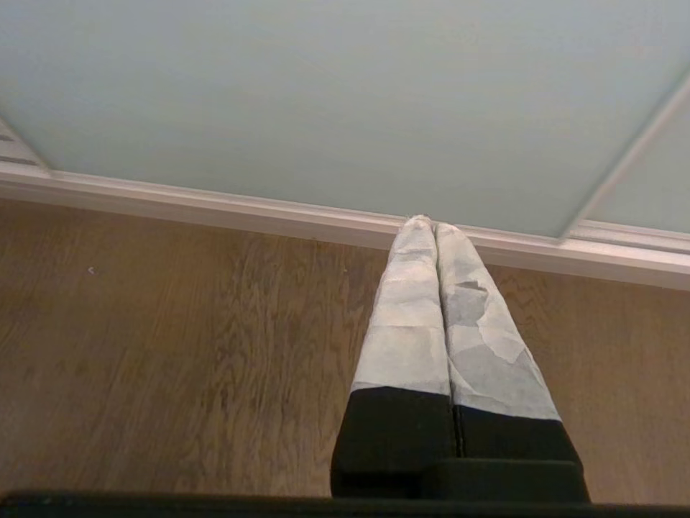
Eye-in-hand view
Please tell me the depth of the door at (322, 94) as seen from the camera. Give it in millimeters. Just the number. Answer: 508
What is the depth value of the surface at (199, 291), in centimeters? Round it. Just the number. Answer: 74
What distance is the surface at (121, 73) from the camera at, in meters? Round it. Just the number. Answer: 0.54
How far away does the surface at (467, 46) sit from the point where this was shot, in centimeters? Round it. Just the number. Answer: 42
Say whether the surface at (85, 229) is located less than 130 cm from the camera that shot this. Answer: Yes
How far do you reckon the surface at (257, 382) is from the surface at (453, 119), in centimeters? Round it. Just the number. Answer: 45
